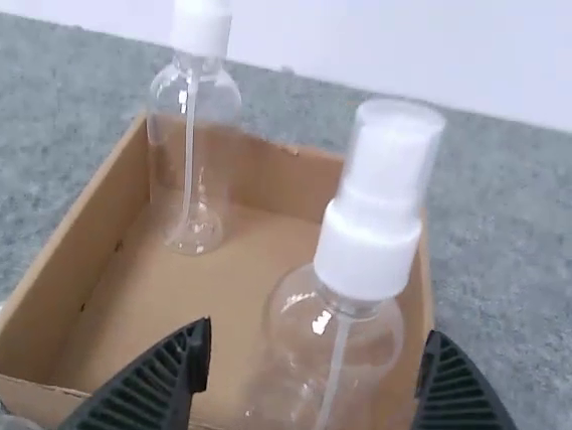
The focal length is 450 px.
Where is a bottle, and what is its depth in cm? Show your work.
Pixel: (195, 98)
Edges: (147, 124), (226, 128)
Span in the image = √((226 − 147)² + (128 − 124)²) = 79 px
Actual span ≈ 4.4 cm
Depth = focal length × actual span ÷ span in the image = 450 × 4.4 ÷ 79 = 25.1 cm
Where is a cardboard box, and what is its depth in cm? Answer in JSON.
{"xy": [104, 291], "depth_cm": 26.7}
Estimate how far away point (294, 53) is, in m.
0.47
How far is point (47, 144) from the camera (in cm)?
33.7
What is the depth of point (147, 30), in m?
0.47
